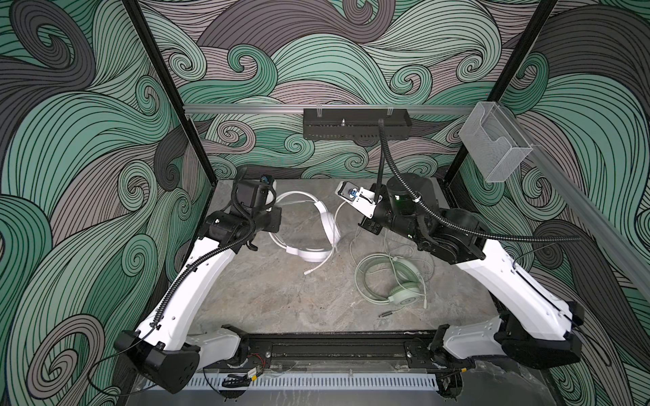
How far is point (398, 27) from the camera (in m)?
0.795
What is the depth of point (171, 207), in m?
0.941
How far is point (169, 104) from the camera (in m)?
0.931
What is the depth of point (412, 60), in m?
0.868
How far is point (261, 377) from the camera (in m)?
0.710
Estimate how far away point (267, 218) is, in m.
0.622
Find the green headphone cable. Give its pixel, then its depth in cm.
(359, 269), 93.1 cm
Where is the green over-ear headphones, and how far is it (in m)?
(406, 292), 0.786 m
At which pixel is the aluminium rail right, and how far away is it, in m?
(587, 199), 0.624 m
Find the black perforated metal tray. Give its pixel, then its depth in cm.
(360, 124), 98.0 cm
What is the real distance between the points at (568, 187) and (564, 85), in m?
0.302
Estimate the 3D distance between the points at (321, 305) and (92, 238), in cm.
67.5
